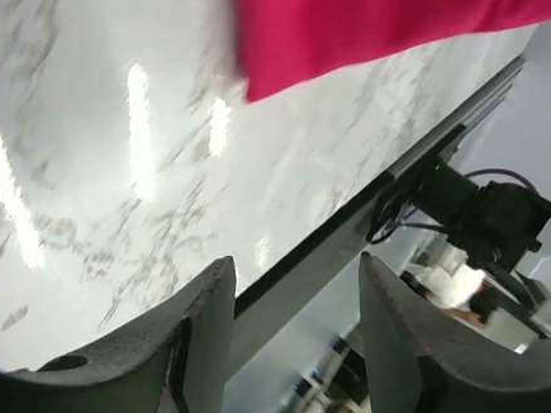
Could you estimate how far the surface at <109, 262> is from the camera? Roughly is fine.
21 cm
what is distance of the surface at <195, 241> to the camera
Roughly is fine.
25 cm
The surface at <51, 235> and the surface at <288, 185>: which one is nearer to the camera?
the surface at <51, 235>
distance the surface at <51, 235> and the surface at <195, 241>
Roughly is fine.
9 cm
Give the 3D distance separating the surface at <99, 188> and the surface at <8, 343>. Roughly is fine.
7 cm
